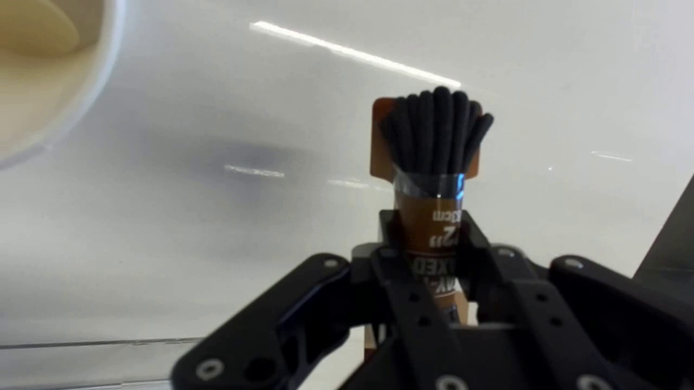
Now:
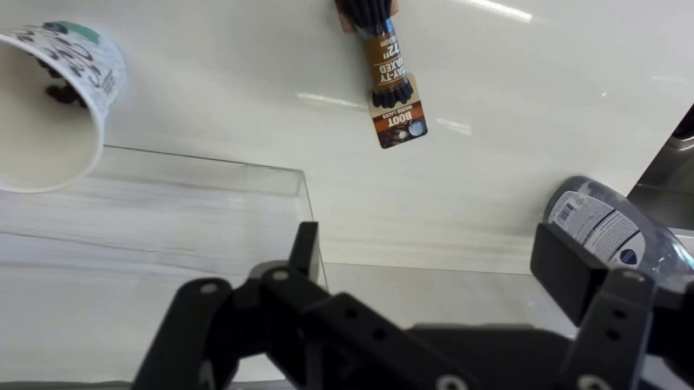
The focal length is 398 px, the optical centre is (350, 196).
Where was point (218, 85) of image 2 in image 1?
[65, 236]
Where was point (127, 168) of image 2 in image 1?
out of view
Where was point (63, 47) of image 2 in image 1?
out of view
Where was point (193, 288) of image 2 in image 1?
on the gripper
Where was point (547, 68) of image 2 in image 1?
[530, 177]
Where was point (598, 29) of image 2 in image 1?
[584, 131]
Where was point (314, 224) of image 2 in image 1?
on the gripper
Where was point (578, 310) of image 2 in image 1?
on the gripper
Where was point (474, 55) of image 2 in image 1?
hidden
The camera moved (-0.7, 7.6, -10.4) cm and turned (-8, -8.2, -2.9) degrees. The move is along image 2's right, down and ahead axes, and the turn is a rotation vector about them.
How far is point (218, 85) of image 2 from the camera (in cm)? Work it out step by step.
Same point in image 1: (65, 236)
Lens distortion: small
With the camera's turn undone = (65, 236) rotated by (8, 8.2, 2.9) degrees = (144, 167)
Parallax in y = 167 − 85 = 82 px
Pixels from centre = 167 − 196 = -29 px
Depth = (focal length × move down − pixels from centre × move ahead) / parallax = (398 × 7.6 − (-29) × (-10.4)) / 82 = (3024.8 − 301.6) / 82 = 2723.2 / 82 = 33.2 cm
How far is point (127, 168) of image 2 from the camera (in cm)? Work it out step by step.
Same point in image 1: out of view, so can't triangulate
Estimated depth ≈ 34.7 cm
